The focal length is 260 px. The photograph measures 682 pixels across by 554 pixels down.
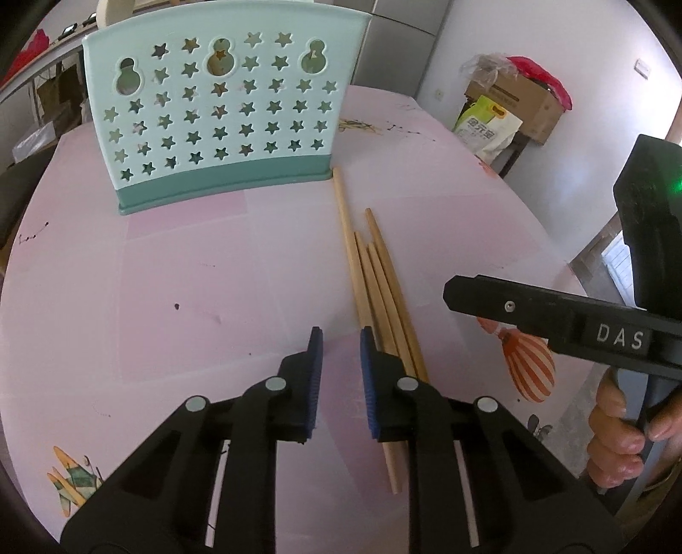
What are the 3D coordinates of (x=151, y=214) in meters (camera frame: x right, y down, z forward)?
(-0.141, -0.042, 0.153)

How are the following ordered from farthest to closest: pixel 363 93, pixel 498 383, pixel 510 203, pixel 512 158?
pixel 512 158 → pixel 363 93 → pixel 510 203 → pixel 498 383

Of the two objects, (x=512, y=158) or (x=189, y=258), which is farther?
(x=512, y=158)

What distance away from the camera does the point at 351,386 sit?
120 mm

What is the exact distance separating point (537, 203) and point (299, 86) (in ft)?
5.184

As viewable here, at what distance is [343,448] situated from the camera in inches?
3.97

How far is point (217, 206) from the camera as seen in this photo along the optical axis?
0.559 feet

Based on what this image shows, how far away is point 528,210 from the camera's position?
0.964 feet

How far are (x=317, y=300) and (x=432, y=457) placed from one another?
0.354 feet

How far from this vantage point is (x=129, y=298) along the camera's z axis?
4.52 inches

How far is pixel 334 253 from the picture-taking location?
168 mm

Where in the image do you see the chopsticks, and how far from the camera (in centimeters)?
(375, 294), 15.4 centimeters

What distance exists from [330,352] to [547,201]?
1.591 m

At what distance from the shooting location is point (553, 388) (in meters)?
0.138

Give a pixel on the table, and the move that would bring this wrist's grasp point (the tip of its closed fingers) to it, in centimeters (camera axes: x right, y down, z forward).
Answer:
(171,277), offset (-10.0, -3.1, 0.0)

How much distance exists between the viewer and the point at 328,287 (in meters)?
0.152

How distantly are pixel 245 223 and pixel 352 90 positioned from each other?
413 mm

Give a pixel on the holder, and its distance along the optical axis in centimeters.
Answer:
[222,115], 13.3 centimeters

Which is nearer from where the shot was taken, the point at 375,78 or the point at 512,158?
the point at 512,158

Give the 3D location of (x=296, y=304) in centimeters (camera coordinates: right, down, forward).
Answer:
(-2.5, 1.8, 14.1)
